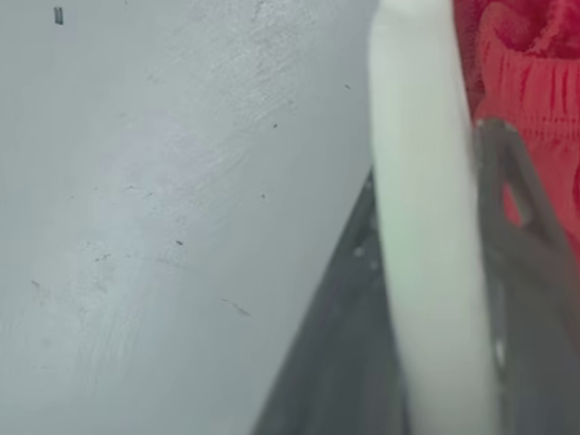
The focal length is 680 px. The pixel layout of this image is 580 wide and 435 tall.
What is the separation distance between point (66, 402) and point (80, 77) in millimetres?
212

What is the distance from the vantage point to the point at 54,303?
19.03 inches

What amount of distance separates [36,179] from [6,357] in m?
0.119

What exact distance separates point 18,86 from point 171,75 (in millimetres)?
89

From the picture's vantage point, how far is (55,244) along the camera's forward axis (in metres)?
0.472

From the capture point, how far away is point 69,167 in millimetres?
456

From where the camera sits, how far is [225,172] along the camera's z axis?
44.1 cm

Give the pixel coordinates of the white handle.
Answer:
(422, 65)

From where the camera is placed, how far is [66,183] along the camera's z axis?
459mm

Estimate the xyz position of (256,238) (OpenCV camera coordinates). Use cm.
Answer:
(-1.9, 1.2, 44.8)

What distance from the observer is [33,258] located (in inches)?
18.74

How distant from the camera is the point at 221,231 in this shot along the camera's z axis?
453 millimetres

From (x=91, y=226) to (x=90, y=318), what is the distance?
0.061 meters

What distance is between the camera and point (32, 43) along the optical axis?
0.435 meters

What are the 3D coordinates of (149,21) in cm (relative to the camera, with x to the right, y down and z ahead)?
(-8.3, -11.8, 42.2)
